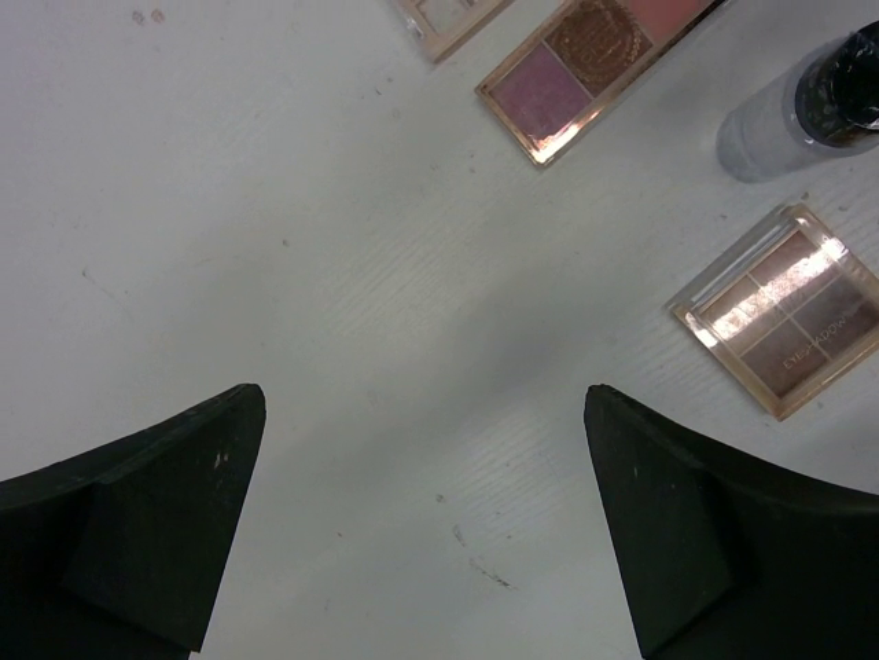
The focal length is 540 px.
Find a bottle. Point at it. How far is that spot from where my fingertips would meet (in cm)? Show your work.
Where the fingertips would meet: pixel (422, 396), depth ≈ 14.9 cm
Bottle: pixel (813, 116), depth ≈ 15.5 cm
Ahead = object depth - fingertip depth = 15.5 - 14.9 = 0.6 cm
Right of the fingertips ≈ 11.4 cm
Down from the fingertips ≈ -8.1 cm
Distance = √(ahead² + right² + down²) = √(0.6² + 11.4² + (-8.1)²) = 14.0 cm
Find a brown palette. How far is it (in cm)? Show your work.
Location: (783, 308)
Opposite edges: (729, 368), (850, 252)
Span in pixels = √((850 - 729)² + (368 - 252)²) = 168 px
Real span ≈ 6.7 cm
Depth = focal length · real span / span in pixels = 540 · 6.7 / 168 = 21.5 cm
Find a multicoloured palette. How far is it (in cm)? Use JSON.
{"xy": [591, 51], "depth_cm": 23.0}
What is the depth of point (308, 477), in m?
0.291
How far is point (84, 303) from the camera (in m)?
0.302
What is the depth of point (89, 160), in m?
0.289
